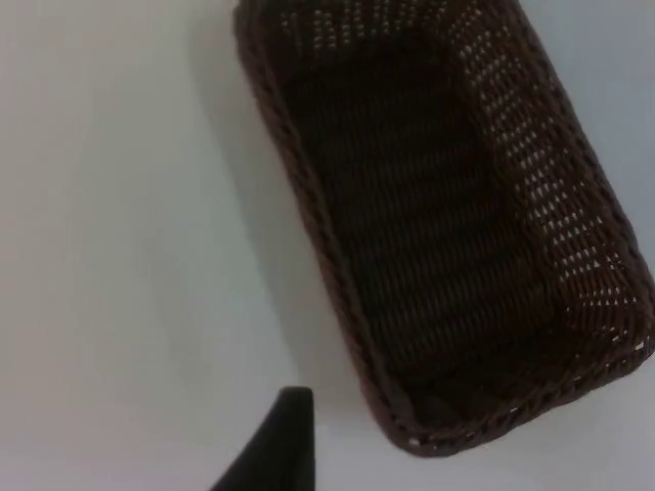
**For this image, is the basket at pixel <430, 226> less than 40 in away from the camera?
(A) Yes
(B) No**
(A)

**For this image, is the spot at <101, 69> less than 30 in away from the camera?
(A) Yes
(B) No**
(A)

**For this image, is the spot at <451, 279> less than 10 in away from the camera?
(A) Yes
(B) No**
(B)

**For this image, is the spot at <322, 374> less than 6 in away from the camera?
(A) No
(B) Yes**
(A)

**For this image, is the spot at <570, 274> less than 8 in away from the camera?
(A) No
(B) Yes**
(A)

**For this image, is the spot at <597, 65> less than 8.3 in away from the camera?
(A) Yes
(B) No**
(B)

